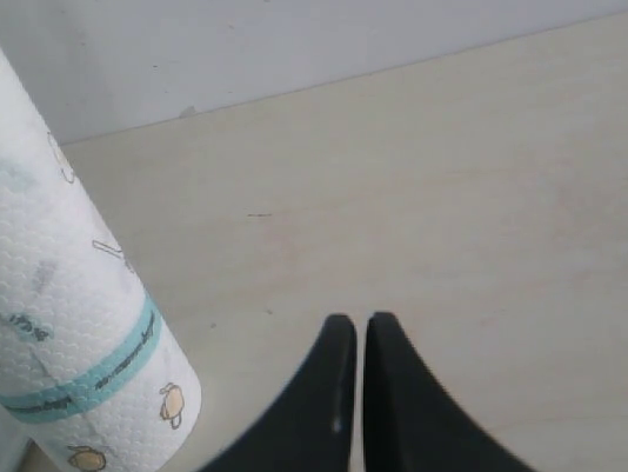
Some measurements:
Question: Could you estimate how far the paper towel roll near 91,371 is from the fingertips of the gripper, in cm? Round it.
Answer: The paper towel roll near 91,371 is 20 centimetres away.

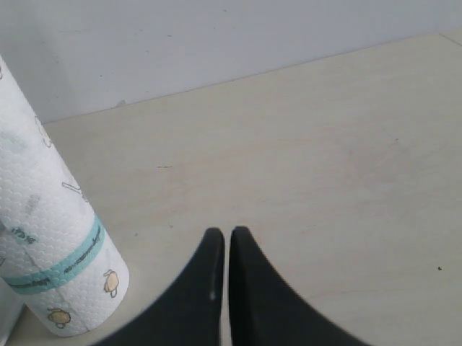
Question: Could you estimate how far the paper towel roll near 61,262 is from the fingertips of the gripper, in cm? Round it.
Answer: The paper towel roll near 61,262 is 20 centimetres away.

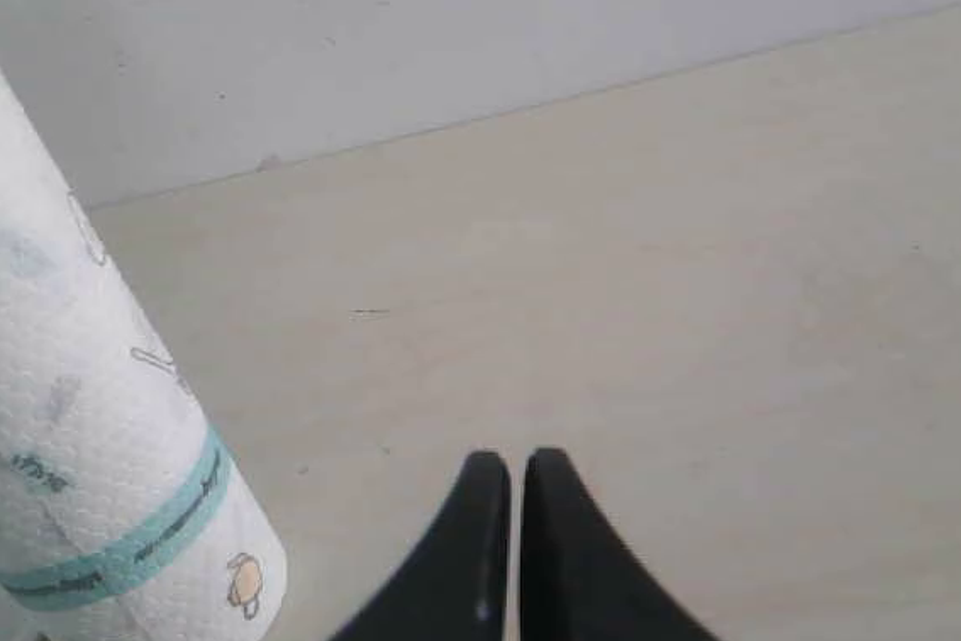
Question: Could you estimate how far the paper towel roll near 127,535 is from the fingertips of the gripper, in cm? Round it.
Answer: The paper towel roll near 127,535 is 20 centimetres away.

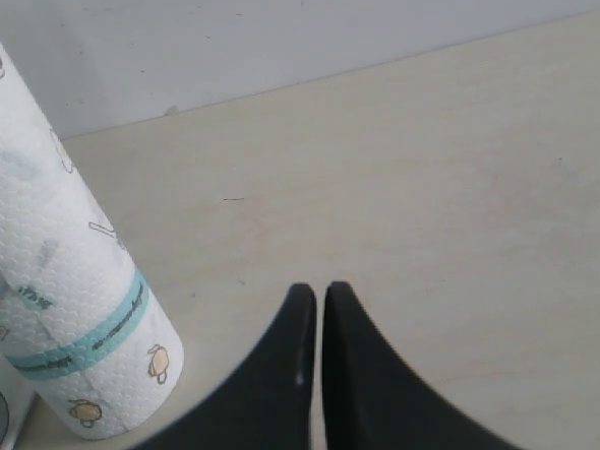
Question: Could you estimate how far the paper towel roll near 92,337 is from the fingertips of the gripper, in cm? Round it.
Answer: The paper towel roll near 92,337 is 20 centimetres away.

